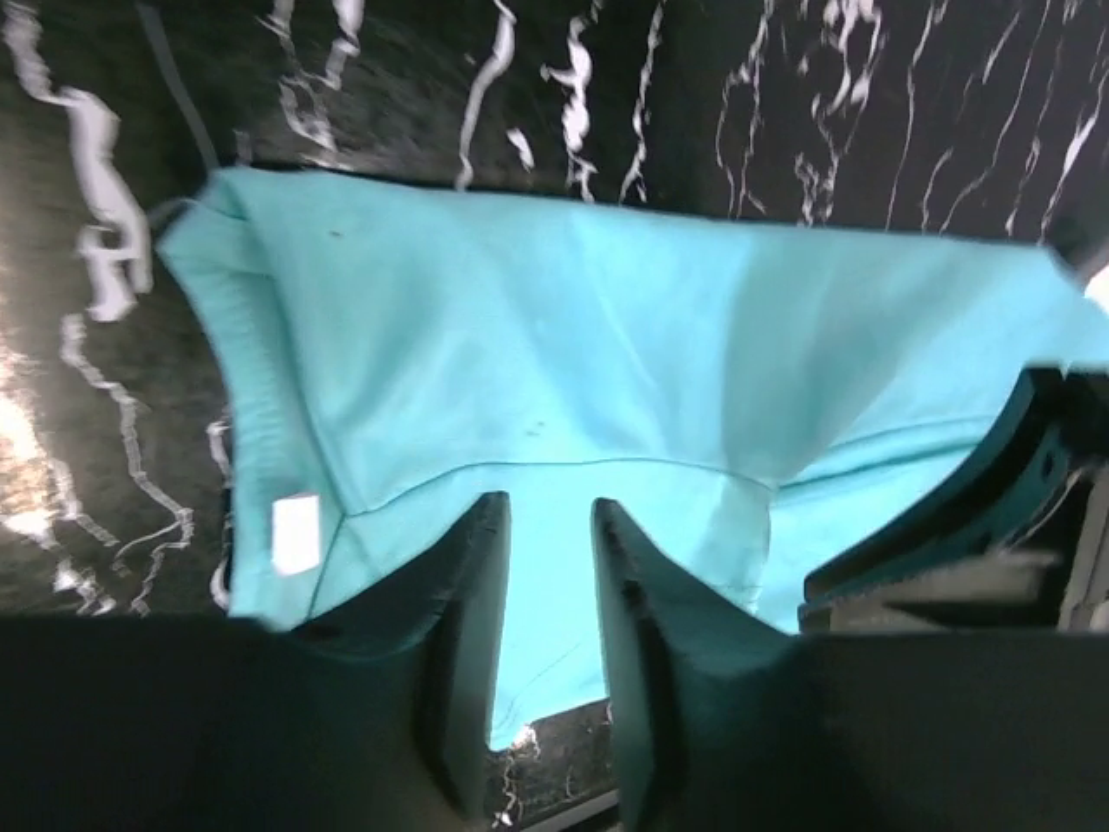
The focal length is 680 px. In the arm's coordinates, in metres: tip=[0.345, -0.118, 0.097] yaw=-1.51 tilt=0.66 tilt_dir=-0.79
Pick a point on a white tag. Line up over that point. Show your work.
White tag: at (298, 533)
Going straight down, the gripper lands at: (421, 384)
Offset right in the picture ≈ -0.043 m
Offset up in the picture ≈ -0.041 m
Picture right, in the arm's axes = (cos(yaw), sin(yaw)) = (cos(-1.51), sin(-1.51)) = (0.061, -0.998)
Picture up, in the arm's axes = (-sin(yaw), cos(yaw)) = (0.998, 0.061)
Move = offset right * picture right + offset up * picture up = -0.043 * (0.061, -0.998) + (-0.041) * (0.998, 0.061) = (-0.044, 0.040) m
New position = tip + move = (0.345, -0.118) + (-0.044, 0.040) = (0.301, -0.078) m
Length of the move = sqrt((-0.044)^2 + 0.040^2) = 0.059 m
Lined up before the move (within 0.02 m)? 0.059 >= 0.02, so no
